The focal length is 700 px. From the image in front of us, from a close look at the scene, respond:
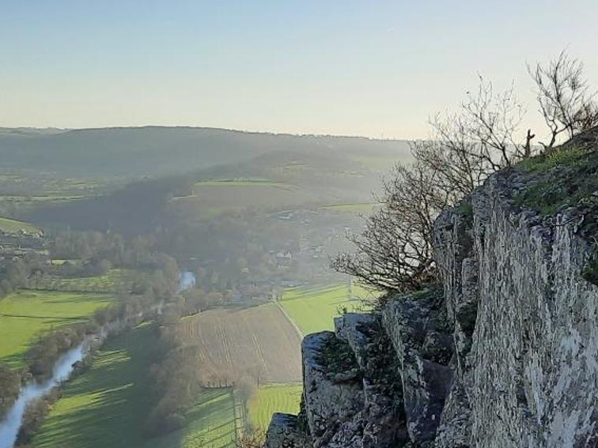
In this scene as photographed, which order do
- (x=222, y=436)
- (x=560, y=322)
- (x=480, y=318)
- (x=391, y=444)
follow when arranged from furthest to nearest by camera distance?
(x=222, y=436) > (x=391, y=444) > (x=480, y=318) > (x=560, y=322)

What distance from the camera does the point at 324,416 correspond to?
17.0 metres

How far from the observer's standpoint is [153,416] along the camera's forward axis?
64.0 metres

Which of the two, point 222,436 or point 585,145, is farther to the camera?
point 222,436

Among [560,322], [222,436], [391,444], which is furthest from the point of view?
[222,436]

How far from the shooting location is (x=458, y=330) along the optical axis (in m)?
13.4

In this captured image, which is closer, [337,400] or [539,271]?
[539,271]

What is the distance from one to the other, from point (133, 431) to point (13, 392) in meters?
16.8

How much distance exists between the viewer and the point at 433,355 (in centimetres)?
1508

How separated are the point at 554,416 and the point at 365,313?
13.9 m

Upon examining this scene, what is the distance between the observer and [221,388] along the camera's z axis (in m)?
73.3

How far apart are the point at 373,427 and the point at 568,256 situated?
29.7 feet

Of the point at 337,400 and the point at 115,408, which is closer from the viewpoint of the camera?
the point at 337,400

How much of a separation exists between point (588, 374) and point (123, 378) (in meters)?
73.8

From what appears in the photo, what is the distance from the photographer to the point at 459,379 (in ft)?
42.0

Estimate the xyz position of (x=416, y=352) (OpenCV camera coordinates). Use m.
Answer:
(2.65, 2.85, 15.28)

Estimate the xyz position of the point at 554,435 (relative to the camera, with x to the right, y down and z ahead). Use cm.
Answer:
(274, 228, 714)

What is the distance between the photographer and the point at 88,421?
6624 centimetres

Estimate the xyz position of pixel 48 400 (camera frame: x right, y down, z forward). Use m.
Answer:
(-22.68, 16.74, 72.68)

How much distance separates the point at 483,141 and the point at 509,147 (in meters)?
0.99

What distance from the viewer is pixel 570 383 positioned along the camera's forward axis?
276 inches

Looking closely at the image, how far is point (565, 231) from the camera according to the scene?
8023 millimetres

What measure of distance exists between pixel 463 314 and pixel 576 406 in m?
7.02
